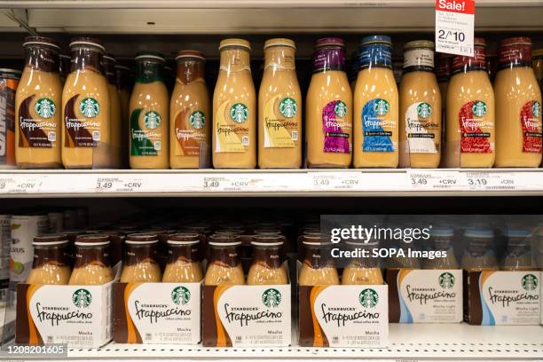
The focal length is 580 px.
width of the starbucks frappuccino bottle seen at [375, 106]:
63mm.
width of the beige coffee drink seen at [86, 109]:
69mm.
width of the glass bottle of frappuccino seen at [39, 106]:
67mm.
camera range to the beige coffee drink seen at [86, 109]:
841mm.
